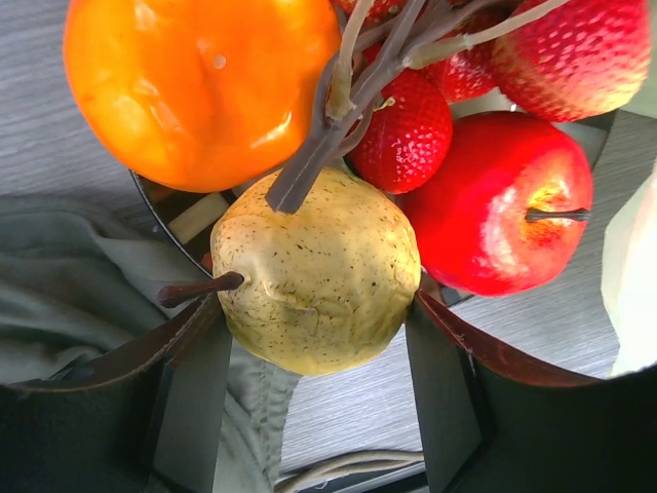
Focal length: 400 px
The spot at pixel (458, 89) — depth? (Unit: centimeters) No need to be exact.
13cm.
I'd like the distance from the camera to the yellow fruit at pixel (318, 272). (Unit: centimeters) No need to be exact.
11cm.
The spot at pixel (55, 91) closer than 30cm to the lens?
Yes.
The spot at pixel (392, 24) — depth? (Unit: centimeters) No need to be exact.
11cm.
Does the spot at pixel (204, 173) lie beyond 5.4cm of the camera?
Yes.
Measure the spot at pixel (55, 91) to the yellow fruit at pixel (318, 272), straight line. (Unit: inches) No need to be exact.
6in.
